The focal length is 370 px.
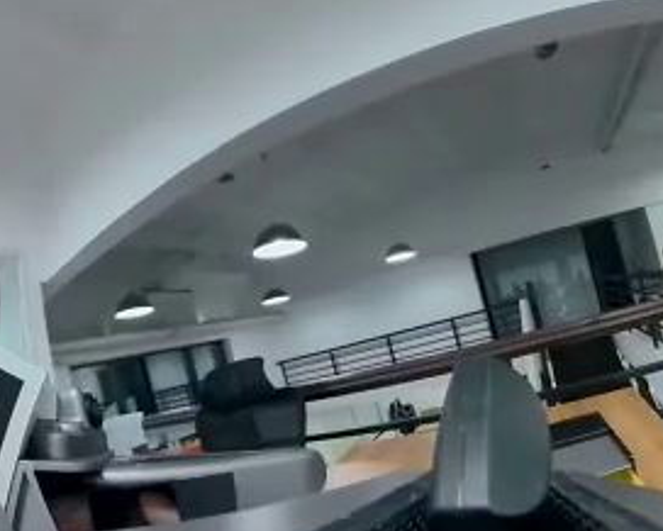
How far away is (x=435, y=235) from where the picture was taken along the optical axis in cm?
646.6

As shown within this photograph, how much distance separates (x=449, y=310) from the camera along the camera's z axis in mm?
6691

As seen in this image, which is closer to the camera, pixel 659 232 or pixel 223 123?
pixel 223 123

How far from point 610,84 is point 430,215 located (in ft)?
12.31

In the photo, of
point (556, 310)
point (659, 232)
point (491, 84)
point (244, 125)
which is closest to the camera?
point (244, 125)

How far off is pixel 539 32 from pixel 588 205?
5052 millimetres

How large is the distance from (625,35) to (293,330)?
25.505 feet

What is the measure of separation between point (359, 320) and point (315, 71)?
20.509ft

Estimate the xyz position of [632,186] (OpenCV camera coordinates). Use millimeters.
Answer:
(4784, -1461, 4611)

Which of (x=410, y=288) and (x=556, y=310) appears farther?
(x=410, y=288)

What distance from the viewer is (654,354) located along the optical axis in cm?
303.1

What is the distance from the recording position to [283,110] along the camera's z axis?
1.78 m

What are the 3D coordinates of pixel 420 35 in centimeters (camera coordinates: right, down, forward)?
(30.3, -98.7, 143.0)

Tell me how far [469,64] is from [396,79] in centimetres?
33.5

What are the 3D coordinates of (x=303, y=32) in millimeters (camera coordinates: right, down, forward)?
(-209, -1127, 1761)

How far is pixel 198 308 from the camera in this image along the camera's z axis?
6901 millimetres

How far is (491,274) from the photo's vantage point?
6.54m

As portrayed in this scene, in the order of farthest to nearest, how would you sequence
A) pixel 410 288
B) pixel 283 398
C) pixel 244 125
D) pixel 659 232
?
pixel 410 288 → pixel 659 232 → pixel 244 125 → pixel 283 398

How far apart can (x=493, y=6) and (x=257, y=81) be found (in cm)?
118.2

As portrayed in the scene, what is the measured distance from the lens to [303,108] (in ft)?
5.78

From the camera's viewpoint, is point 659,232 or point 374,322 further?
point 374,322

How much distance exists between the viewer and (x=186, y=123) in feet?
7.10

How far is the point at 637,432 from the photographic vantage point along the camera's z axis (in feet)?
2.01
